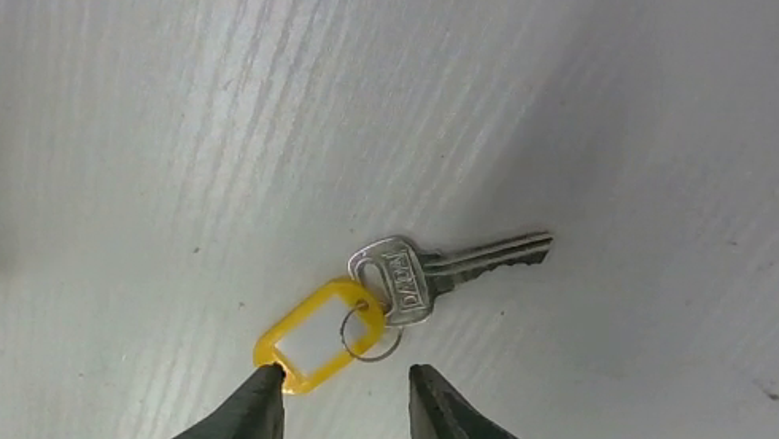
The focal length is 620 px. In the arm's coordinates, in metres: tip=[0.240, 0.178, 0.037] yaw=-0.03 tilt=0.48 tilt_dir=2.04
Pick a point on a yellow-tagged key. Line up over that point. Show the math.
Yellow-tagged key: at (302, 342)
Where the gripper would land: (371, 322)
Error right in the image ≈ -0.022 m
Error up in the image ≈ -0.011 m
Image right, in the arm's axes = (cos(yaw), sin(yaw)) = (cos(-0.03), sin(-0.03)) = (1.000, -0.030)
Image up, in the arm's axes = (-sin(yaw), cos(yaw)) = (0.030, 1.000)
Move = error right × image right + error up × image up = -0.022 × (1.000, -0.030) + (-0.011) × (0.030, 1.000) = (-0.022, -0.010) m
Goal = tip + move = (0.240, 0.178) + (-0.022, -0.010) = (0.218, 0.168) m
Length of the move = √((-0.022)² + (-0.010)²) = 0.024 m
Lined up before moving (within 0.02 m)? 0.024 ≥ 0.02, so no
